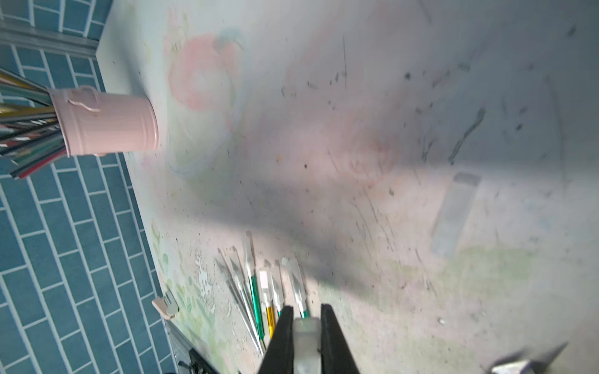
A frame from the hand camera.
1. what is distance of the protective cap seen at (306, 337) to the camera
81 millimetres.
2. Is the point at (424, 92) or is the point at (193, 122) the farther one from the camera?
The point at (193, 122).
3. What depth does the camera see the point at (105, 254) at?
573 millimetres.
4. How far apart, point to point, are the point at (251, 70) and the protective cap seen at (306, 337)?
206 millimetres.
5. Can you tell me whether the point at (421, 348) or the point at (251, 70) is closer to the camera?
The point at (421, 348).
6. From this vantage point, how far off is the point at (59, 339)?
510 millimetres.
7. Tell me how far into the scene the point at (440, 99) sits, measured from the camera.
117 millimetres.
